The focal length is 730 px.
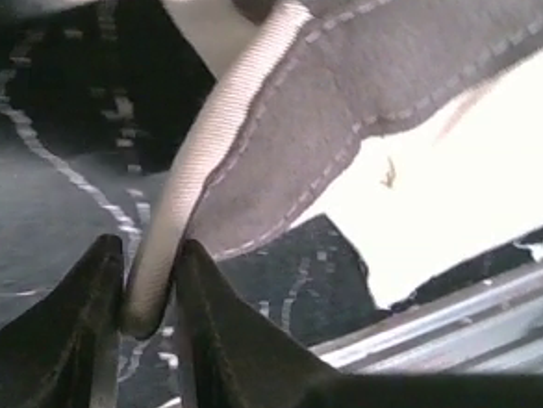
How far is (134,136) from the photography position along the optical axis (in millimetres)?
163

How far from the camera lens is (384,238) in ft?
0.73

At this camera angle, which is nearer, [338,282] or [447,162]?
[447,162]

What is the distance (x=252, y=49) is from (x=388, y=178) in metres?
0.07

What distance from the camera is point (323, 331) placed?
0.811ft

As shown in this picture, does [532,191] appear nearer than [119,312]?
No

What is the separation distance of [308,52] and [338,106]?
0.63 inches

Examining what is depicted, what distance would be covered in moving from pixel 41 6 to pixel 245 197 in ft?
0.20

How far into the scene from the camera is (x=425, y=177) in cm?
20.6

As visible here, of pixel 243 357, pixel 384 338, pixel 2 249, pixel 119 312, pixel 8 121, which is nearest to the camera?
pixel 243 357

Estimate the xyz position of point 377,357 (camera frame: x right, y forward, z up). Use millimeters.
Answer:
(37, 274, -55)

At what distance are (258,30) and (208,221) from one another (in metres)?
0.04

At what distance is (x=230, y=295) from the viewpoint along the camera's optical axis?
0.359ft

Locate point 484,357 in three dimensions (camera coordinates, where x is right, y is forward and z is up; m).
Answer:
(0.083, 0.310, -0.060)

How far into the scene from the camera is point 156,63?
0.15 meters

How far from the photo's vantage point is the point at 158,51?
15.2cm

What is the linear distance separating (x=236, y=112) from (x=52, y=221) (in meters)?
0.05

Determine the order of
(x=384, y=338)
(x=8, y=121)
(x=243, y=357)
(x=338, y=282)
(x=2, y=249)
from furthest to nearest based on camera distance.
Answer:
(x=384, y=338)
(x=338, y=282)
(x=2, y=249)
(x=8, y=121)
(x=243, y=357)

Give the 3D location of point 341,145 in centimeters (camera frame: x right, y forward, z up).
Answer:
(1.5, 16.9, 1.3)

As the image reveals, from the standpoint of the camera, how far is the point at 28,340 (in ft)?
0.29

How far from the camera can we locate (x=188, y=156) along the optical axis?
0.478 feet

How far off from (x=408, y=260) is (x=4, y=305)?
0.12m

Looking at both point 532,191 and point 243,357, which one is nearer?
point 243,357
